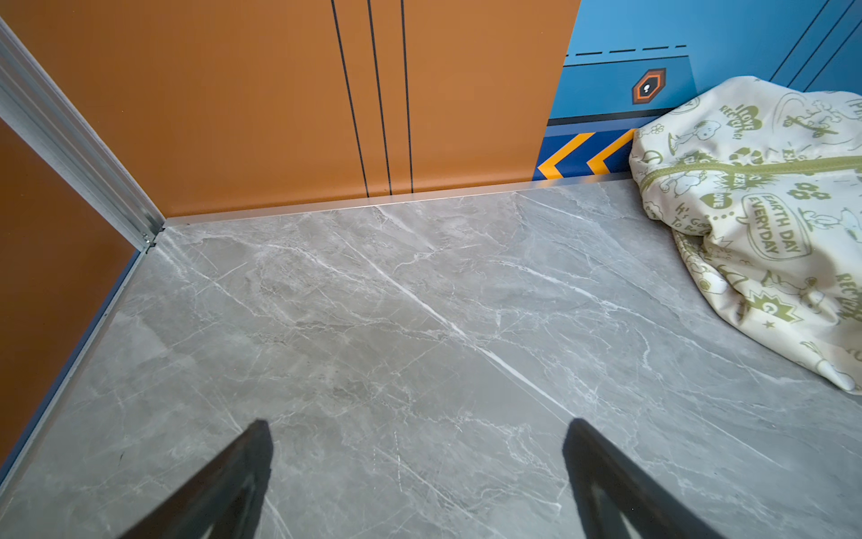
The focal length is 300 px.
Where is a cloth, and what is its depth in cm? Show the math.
Location: (746, 165)
Edge pixels: (745, 77), (745, 333)
Apparent span = 333 - 77 = 256 px
Actual span: about 30.8 cm
Depth = focal length * actual span / apparent span = 300 * 30.8 / 256 = 36.1 cm
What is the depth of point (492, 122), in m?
0.431
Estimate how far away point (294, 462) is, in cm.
25.1
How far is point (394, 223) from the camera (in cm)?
42.5
